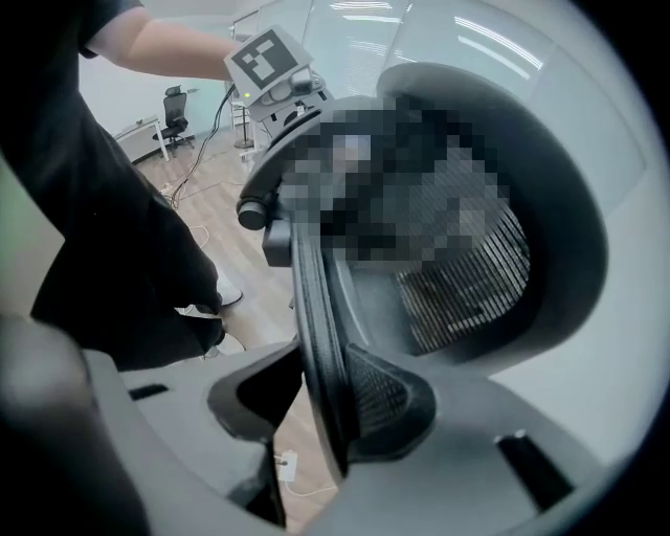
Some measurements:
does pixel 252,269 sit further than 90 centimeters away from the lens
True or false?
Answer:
True.
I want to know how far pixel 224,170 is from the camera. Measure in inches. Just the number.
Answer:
67.2
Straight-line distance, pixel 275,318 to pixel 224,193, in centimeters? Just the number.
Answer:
154.0
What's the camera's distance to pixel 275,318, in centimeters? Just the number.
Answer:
105.8
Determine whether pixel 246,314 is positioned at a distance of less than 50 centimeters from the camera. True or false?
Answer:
False.
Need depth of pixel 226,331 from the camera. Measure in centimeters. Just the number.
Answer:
92.3
